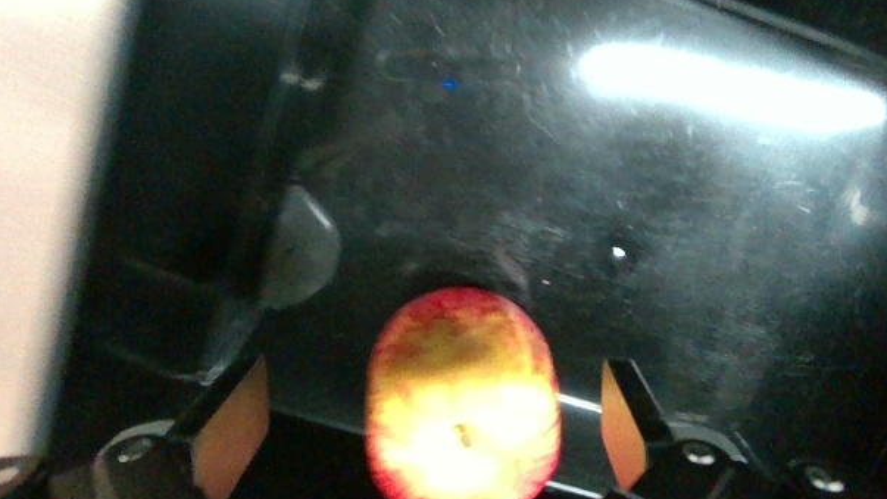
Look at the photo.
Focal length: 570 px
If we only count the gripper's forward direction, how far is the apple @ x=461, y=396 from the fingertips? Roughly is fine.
1 cm more.

